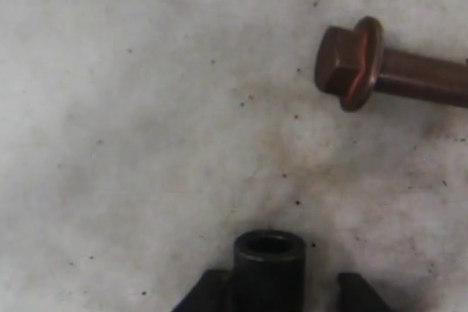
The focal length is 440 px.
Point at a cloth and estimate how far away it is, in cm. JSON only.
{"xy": [121, 159], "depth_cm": 10.7}
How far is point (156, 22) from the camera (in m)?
0.100
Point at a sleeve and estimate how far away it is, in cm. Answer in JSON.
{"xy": [267, 305], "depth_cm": 10.1}
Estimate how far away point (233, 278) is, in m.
0.107
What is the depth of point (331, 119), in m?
0.109
